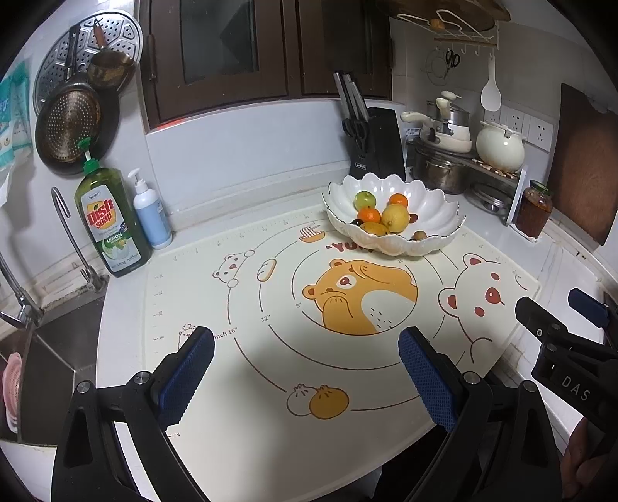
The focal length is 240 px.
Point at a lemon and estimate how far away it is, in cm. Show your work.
Position in the image: (396, 218)
Opposite edges: (385, 207), (405, 227)
Size in pixels = √((405 - 385)² + (227 - 207)²) = 28 px
Physical size ≈ 5.2 cm
Depth = focal length × physical size / size in pixels = 240 × 5.2 / 28 = 44.6 cm
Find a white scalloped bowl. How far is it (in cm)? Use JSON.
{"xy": [440, 220], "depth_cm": 44.4}
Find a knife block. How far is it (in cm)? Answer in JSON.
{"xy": [382, 159], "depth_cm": 56.6}
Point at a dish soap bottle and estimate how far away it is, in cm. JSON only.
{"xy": [106, 211], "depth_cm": 31.9}
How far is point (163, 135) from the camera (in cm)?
39.4
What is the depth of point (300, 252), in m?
0.426
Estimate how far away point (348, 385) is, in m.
0.237
